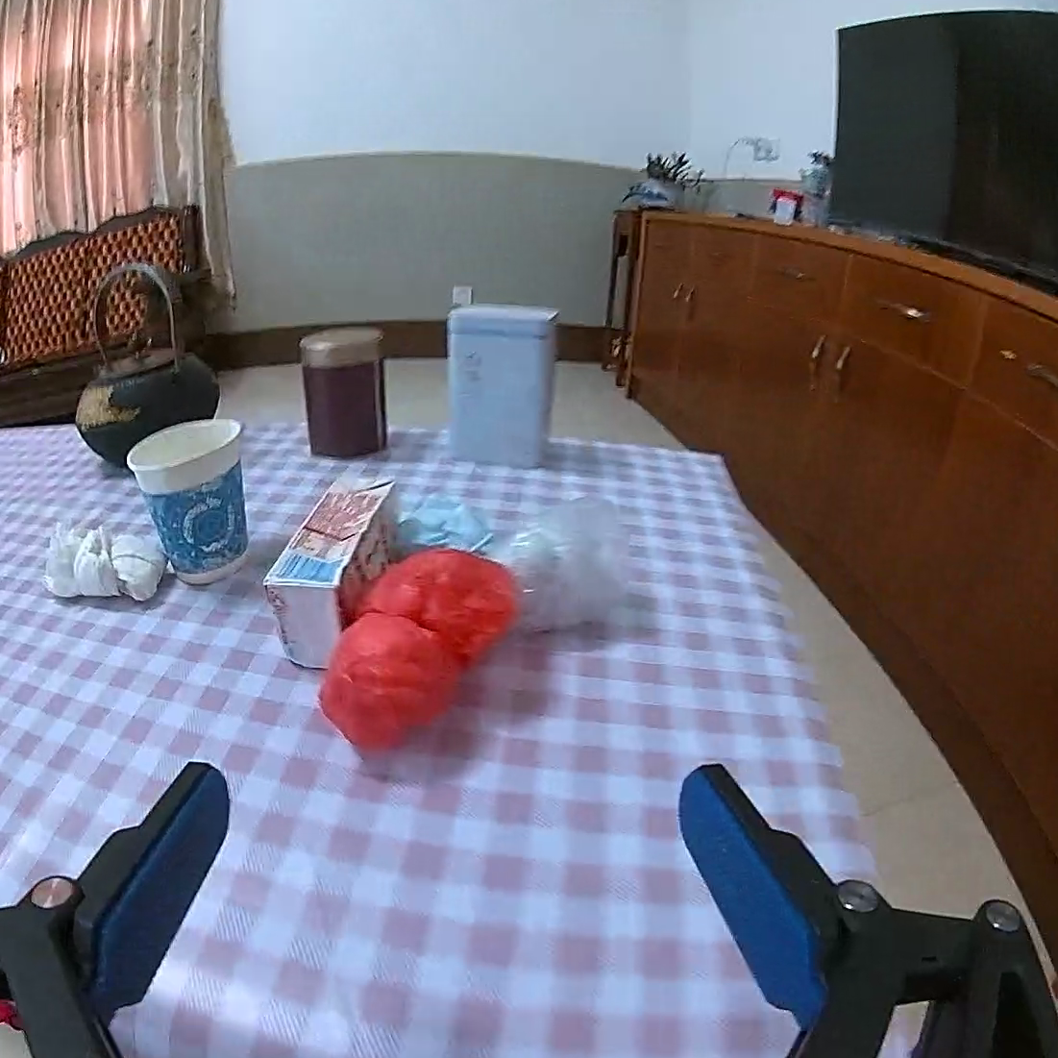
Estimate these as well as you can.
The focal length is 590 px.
Question: Compared with the spot now at the image centre, does the small carton at (332,557) slip out of the picture earlier or later when the camera turns right?
Answer: earlier

Question: Would you be wrong to say the small carton at (332,557) is in neither the centre nor the right of the picture?
Answer: no

